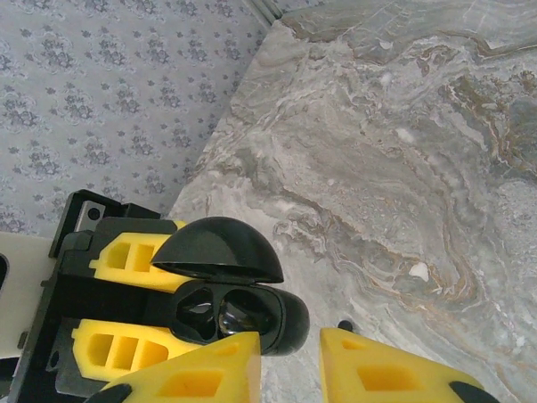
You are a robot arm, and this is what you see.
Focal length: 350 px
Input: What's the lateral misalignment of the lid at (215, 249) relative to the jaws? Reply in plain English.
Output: The left/right displacement of the lid at (215, 249) relative to the tool tip is 2.1cm to the left.
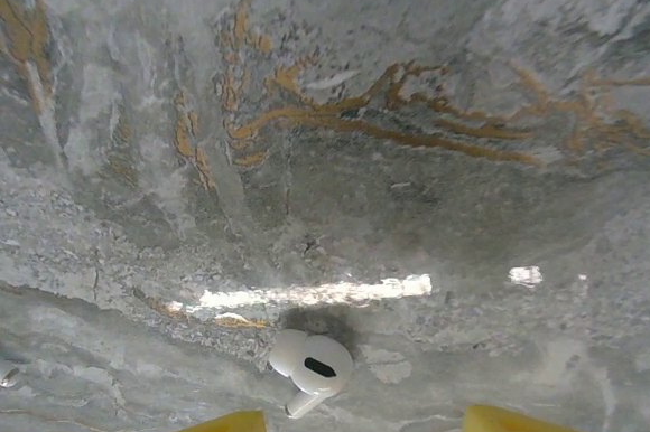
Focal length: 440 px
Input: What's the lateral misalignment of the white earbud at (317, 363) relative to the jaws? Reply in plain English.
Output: The left/right displacement of the white earbud at (317, 363) relative to the tool tip is 1.2cm to the left.
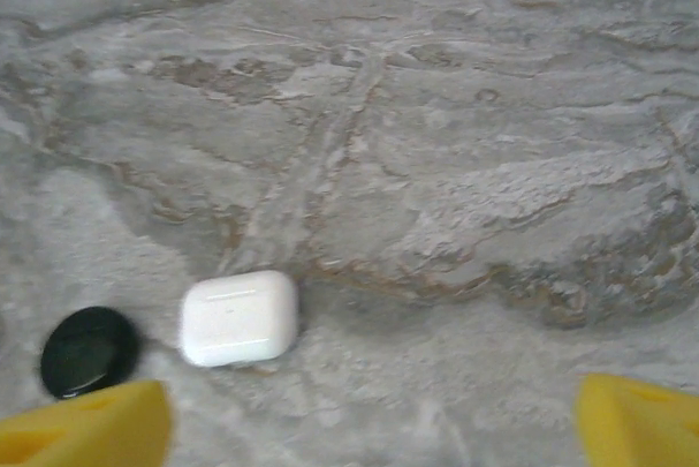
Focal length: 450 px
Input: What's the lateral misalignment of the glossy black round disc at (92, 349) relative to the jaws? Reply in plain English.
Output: The left/right displacement of the glossy black round disc at (92, 349) relative to the tool tip is 14.0cm to the left.
